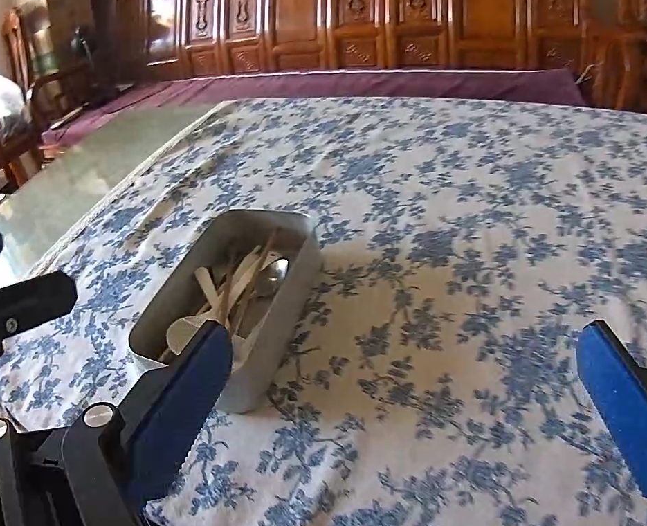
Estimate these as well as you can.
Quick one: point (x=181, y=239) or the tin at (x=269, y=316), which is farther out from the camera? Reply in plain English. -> Point (x=181, y=239), I'd say.
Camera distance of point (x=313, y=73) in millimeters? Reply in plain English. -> I'd say 1428 millimeters.
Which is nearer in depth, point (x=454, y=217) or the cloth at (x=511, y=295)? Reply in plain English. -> The cloth at (x=511, y=295) is closer to the camera.
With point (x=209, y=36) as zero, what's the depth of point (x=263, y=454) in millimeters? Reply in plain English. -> Roughly -1291 millimeters.
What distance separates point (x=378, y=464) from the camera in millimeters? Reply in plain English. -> Around 285 millimeters.
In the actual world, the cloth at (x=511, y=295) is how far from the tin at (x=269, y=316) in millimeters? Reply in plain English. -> Somewhere around 225 millimeters.
